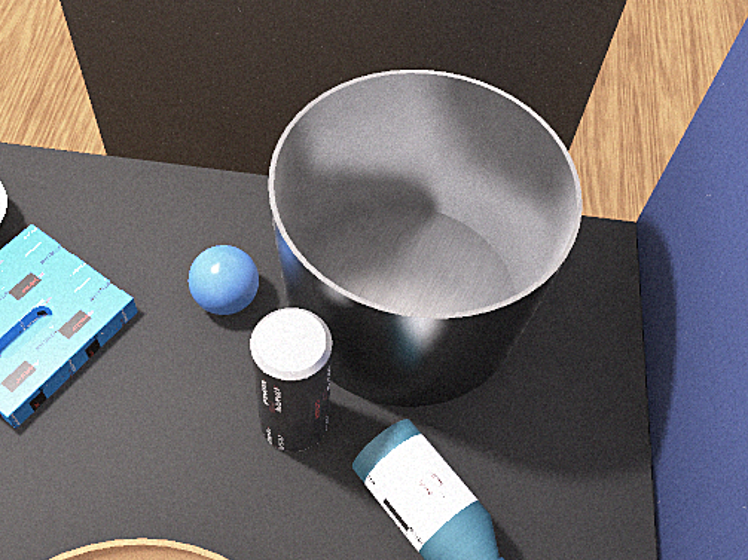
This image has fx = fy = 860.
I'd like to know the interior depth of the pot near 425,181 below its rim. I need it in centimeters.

15.5

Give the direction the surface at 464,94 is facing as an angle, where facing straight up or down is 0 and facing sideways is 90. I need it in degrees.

88

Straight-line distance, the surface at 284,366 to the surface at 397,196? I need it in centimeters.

26.9

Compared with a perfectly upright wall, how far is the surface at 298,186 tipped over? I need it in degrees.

4

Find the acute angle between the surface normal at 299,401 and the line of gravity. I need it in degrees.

90

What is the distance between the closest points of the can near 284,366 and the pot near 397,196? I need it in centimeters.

0.9

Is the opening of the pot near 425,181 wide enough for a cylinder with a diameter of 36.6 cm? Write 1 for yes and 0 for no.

0

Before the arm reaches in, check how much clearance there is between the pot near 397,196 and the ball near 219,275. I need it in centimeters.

2.1

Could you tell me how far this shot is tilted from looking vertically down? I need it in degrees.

32

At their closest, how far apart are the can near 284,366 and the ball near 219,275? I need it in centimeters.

7.1

